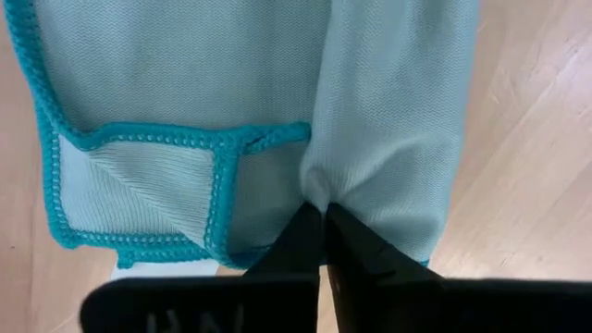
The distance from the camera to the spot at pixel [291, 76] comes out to 9 cm.
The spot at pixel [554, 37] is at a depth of 9 cm.
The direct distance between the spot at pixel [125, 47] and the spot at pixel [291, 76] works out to 5 cm.
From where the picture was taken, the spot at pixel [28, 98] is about 9 cm away.
